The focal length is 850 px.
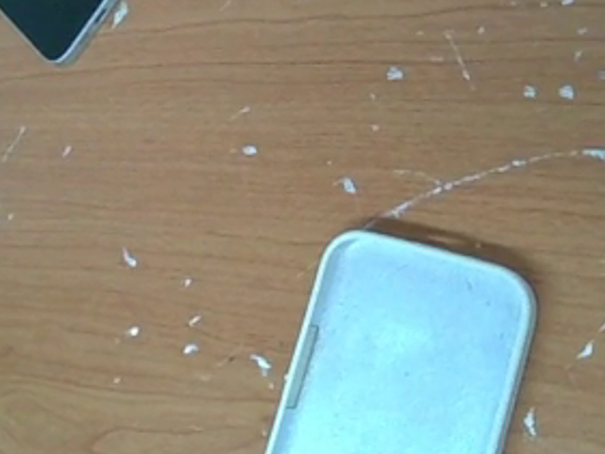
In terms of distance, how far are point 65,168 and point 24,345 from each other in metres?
0.08

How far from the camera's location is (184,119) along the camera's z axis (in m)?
0.37

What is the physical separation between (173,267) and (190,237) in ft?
0.05

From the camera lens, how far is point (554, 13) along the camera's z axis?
29.8 centimetres

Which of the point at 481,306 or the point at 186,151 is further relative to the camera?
the point at 186,151

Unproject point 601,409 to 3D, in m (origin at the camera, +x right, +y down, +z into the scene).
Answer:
(0.091, 0.055, 0.271)

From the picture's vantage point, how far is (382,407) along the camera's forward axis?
0.985 ft

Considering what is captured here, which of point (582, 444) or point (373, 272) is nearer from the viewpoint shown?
point (582, 444)

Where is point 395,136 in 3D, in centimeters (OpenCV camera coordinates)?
(3.4, -3.4, 31.9)

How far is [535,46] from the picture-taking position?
29.9 centimetres

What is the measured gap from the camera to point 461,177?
0.30 m

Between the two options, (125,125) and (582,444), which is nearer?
(582,444)

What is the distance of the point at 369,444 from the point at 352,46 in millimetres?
150

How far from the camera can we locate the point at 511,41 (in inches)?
11.96

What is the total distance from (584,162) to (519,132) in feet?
0.08

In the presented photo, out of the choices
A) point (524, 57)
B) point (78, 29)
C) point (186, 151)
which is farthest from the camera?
point (78, 29)

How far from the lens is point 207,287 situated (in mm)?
346

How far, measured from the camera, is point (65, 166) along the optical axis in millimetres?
396

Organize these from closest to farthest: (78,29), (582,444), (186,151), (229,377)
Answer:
1. (582,444)
2. (229,377)
3. (186,151)
4. (78,29)

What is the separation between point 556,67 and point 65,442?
250mm

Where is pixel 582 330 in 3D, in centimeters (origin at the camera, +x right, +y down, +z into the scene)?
(8.8, 3.2, 27.7)

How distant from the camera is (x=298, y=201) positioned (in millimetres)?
333

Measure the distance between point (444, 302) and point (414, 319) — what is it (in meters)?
0.01
